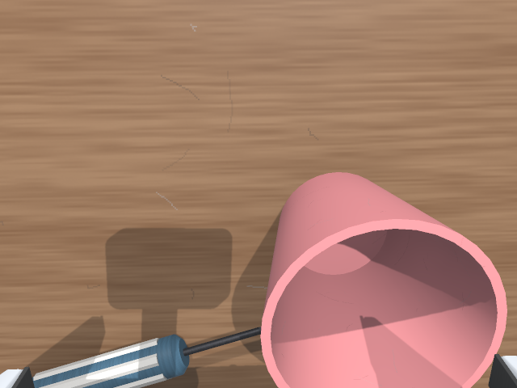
How far does the arm still need to advance before the fingertips are even with the cup at column 376, row 294?
Around 8.7 centimeters
How far past the fingertips, in the pointing direction, is the screwdriver at column 132, row 364?
Around 9.0 centimeters
Find: distance between gripper tips and pixel column 313, row 114.
Around 12.1 centimeters
Looking at the image, how far left or right of the fingertips is the cup at column 376, row 294?
Right 5.1 centimeters
How far should the hand move laterally to line up with the screwdriver at column 132, row 364?
Left 6.0 centimeters
